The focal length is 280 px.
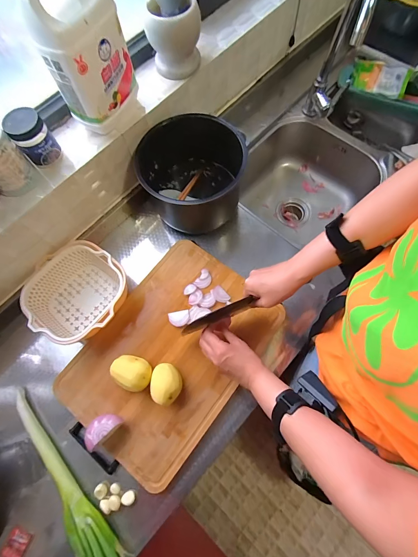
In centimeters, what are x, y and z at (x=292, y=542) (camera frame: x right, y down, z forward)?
(31.9, 100.2, 108.5)

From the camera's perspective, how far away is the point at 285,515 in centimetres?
111.8

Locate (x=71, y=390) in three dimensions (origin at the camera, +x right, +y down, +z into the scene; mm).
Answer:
(-288, 234, 600)

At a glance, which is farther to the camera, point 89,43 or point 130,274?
point 130,274

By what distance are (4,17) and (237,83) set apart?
1.736 ft

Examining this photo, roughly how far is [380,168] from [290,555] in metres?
1.380

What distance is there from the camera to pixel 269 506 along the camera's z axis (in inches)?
43.79

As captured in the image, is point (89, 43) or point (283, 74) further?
point (283, 74)

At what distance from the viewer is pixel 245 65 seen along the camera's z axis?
77.9 centimetres

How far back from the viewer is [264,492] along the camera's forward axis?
3.730 ft

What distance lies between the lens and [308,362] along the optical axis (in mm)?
614

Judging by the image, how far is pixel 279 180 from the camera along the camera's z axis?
38.10 inches

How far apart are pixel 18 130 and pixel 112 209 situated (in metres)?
0.247

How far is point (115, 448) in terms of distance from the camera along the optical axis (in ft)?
1.866

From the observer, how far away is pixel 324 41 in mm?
887

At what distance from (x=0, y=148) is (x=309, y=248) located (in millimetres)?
537

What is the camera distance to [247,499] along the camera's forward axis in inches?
46.18

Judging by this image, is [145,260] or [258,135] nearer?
[258,135]

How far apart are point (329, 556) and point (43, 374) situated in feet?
4.079

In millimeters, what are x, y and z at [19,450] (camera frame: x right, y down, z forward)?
(-428, 390, 650)

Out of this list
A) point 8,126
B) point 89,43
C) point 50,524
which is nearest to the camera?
point 89,43

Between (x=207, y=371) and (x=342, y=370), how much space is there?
0.928 ft

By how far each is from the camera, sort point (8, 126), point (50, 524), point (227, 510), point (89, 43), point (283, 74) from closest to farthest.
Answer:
point (89, 43) < point (8, 126) < point (50, 524) < point (283, 74) < point (227, 510)
